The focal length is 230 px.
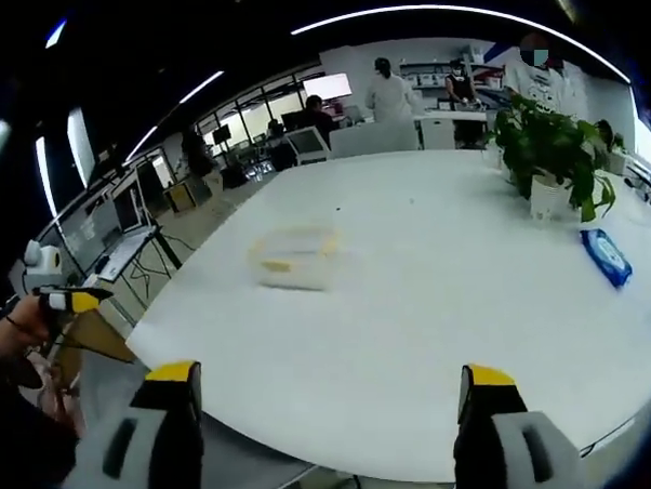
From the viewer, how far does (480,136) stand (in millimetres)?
2901

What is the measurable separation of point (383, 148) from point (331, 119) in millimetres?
1453

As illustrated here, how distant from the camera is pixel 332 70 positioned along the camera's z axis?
3.851 m

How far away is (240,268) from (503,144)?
752 mm

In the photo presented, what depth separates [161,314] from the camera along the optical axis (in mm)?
481

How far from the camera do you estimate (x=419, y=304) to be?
32.4 cm

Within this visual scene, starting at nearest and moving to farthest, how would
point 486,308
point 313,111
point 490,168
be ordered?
point 486,308 < point 490,168 < point 313,111

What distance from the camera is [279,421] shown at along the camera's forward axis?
0.738 ft

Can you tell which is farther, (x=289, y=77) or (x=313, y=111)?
(x=289, y=77)

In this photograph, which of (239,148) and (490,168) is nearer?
(490,168)

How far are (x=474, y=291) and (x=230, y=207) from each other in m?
3.979

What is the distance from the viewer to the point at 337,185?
833 millimetres

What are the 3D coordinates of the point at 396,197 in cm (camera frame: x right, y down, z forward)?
(20.6, -13.9, 63.5)

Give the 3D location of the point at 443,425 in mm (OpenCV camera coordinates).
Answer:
(133, 201, 168)

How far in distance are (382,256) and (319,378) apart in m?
0.259

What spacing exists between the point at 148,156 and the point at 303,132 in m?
5.595

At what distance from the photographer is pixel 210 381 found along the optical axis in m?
0.295

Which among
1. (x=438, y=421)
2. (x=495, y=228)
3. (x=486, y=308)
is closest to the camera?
(x=438, y=421)

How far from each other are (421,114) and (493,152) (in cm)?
208.3

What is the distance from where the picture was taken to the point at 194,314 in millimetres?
449

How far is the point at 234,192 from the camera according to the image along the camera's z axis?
451.2cm

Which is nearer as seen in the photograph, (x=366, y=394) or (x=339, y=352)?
(x=366, y=394)

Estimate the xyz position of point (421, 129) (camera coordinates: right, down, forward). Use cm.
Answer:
(112.3, -138.2, 228.9)
